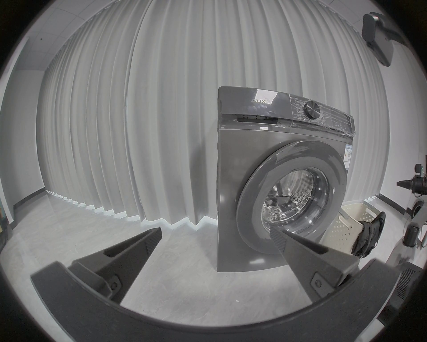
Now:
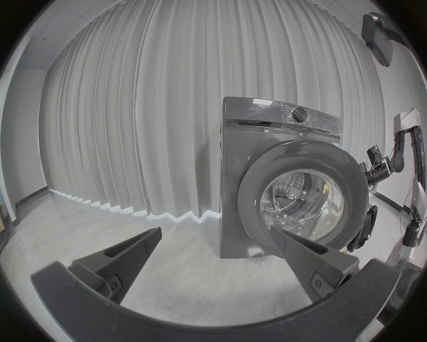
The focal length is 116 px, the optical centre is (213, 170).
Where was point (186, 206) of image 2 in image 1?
[182, 211]
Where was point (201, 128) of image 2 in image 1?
[196, 127]
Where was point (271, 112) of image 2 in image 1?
[278, 106]
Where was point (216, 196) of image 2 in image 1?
[213, 201]
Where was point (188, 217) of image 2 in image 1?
[184, 223]
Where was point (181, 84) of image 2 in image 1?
[174, 79]
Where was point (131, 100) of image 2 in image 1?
[122, 98]
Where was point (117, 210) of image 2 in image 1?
[111, 214]
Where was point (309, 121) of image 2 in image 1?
[322, 118]
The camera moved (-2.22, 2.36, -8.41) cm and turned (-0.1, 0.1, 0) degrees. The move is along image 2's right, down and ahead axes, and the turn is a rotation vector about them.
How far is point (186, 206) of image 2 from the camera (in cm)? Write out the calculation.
Same point in image 1: (182, 211)
Lens distortion: small
With the camera's turn undone = (182, 211) rotated by (0.1, -0.1, 0) degrees = (182, 211)
Shift in y = 211 - 206 = 5 px, too small to triangulate
Depth by eye ≈ 100.5 cm
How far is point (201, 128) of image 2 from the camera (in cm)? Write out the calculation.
Same point in image 1: (196, 127)
Lens distortion: small
With the camera's turn undone = (196, 127) rotated by (0.1, -0.1, 0) degrees = (196, 127)
Shift in x = 196 - 201 = -5 px, too small to triangulate
Depth by eye ≈ 82.2 cm
